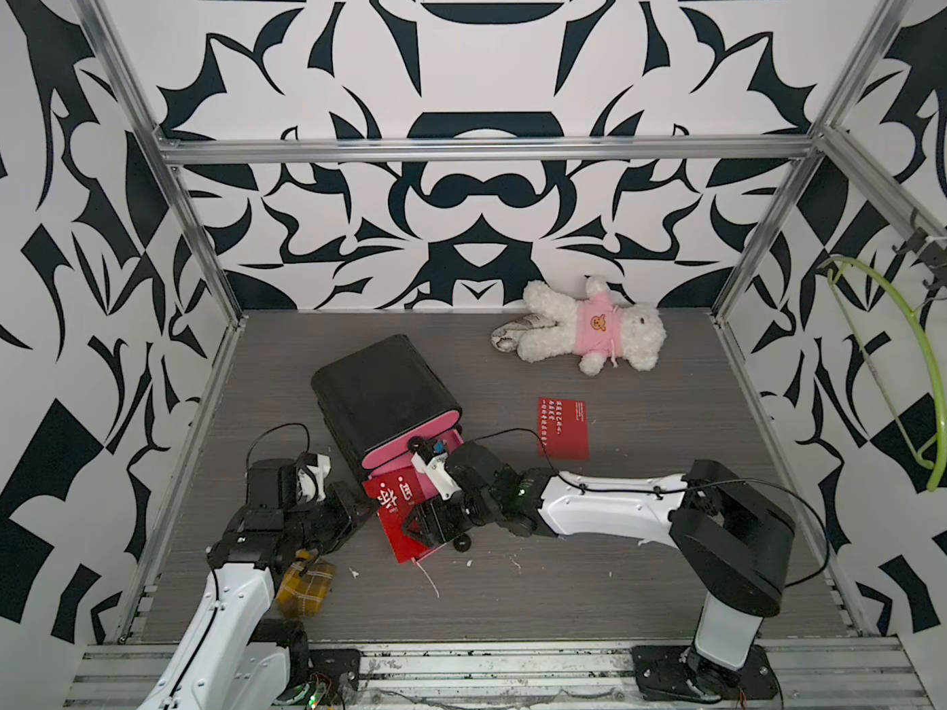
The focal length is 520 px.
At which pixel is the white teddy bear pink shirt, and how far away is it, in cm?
(602, 327), 109.3 cm
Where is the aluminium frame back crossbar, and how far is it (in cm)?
(169, 147), 93.0 cm
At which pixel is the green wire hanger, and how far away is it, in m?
(924, 461), 0.701 m
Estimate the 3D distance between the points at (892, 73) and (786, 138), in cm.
16.9
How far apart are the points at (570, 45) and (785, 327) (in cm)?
68.6
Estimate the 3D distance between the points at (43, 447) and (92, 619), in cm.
29.9
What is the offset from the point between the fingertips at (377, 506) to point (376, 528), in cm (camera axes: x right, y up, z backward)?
0.0, -3.1, 1.5
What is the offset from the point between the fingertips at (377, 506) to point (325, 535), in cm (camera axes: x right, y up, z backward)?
-5.7, -1.1, 10.7
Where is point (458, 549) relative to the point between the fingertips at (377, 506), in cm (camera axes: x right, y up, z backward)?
13.0, -7.6, -1.7
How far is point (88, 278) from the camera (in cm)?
78.4
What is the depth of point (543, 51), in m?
0.83
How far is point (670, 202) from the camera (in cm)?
104.6
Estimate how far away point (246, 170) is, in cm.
99.1
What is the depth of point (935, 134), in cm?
72.2
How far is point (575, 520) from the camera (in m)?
0.60
